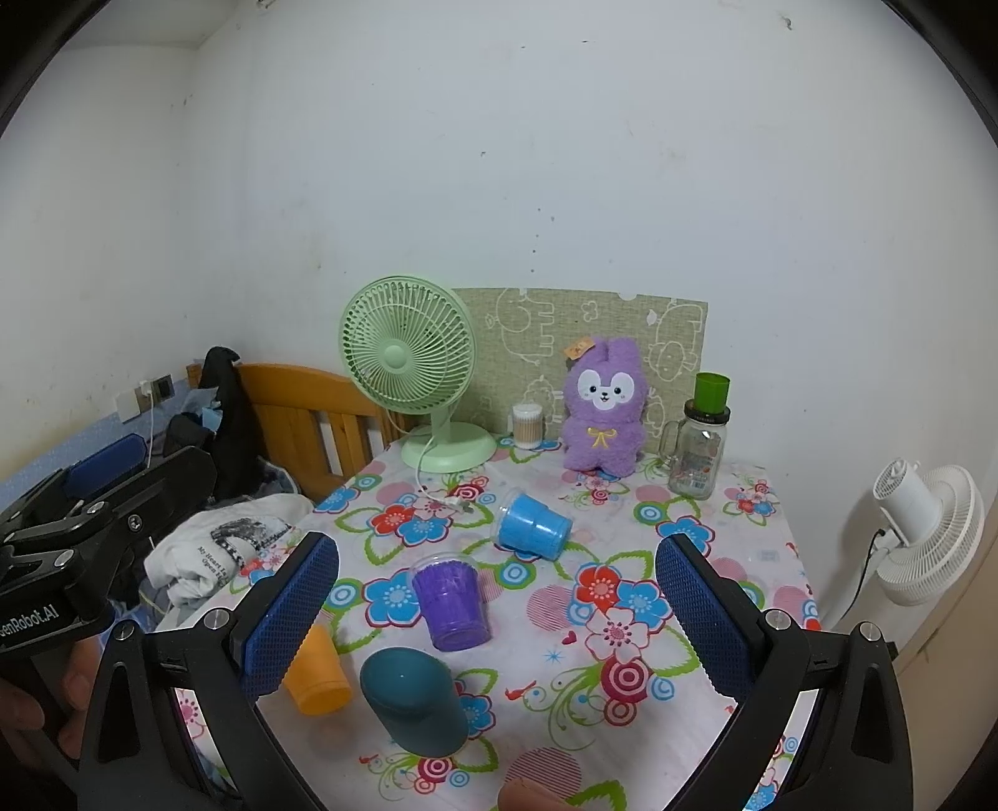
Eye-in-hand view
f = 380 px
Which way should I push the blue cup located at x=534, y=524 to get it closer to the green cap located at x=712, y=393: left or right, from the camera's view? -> right
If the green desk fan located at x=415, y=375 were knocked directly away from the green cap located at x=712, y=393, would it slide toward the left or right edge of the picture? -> left
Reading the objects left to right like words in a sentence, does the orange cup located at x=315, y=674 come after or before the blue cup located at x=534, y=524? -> before
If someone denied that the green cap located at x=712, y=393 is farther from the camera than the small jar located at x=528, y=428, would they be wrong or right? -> right
